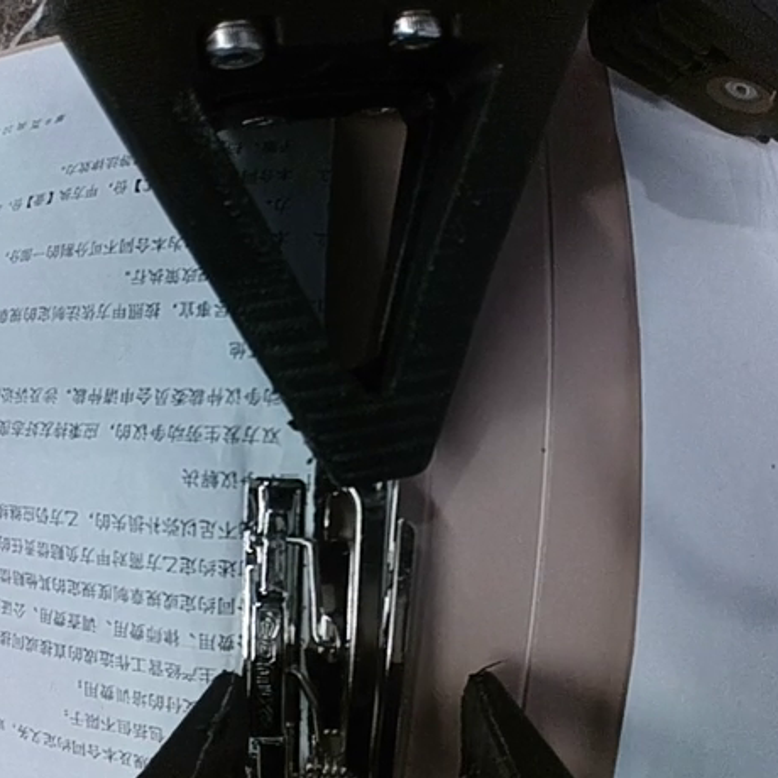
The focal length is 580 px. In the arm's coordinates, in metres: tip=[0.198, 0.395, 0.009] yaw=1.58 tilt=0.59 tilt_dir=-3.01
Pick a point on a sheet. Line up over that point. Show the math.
Sheet: pixel (56, 413)
Spot straight below the gripper: (358, 697)
Offset right in the picture ≈ -0.064 m
Offset up in the picture ≈ 0.053 m
Picture right, in the arm's axes = (cos(yaw), sin(yaw)) = (cos(1.58), sin(1.58)) = (-0.009, 1.000)
Picture up, in the arm's axes = (-sin(yaw), cos(yaw)) = (-1.000, -0.009)
Move = offset right * picture right + offset up * picture up = -0.064 * (-0.009, 1.000) + 0.053 * (-1.000, -0.009) = (-0.052, -0.064) m
New position = tip + move = (0.198, 0.395) + (-0.052, -0.064) = (0.146, 0.331) m
Distance to move = sqrt((-0.052)^2 + (-0.064)^2) = 0.082 m
Lined up already (within 0.02 m)? 0.082 >= 0.02, so no
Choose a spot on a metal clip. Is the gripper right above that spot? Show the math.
Metal clip: pixel (327, 592)
Spot straight below the gripper: (358, 697)
Offset right in the picture ≈ -0.006 m
Offset up in the picture ≈ 0.020 m
Picture right, in the arm's axes = (cos(yaw), sin(yaw)) = (cos(1.58), sin(1.58)) = (-0.009, 1.000)
Picture up, in the arm's axes = (-sin(yaw), cos(yaw)) = (-1.000, -0.009)
Move = offset right * picture right + offset up * picture up = -0.006 * (-0.009, 1.000) + 0.020 * (-1.000, -0.009) = (-0.020, -0.006) m
New position = tip + move = (0.198, 0.395) + (-0.020, -0.006) = (0.178, 0.389) m
Distance to move = sqrt((-0.020)^2 + (-0.006)^2) = 0.021 m
Lined up (within 0.02 m)? 0.021 >= 0.02, so no
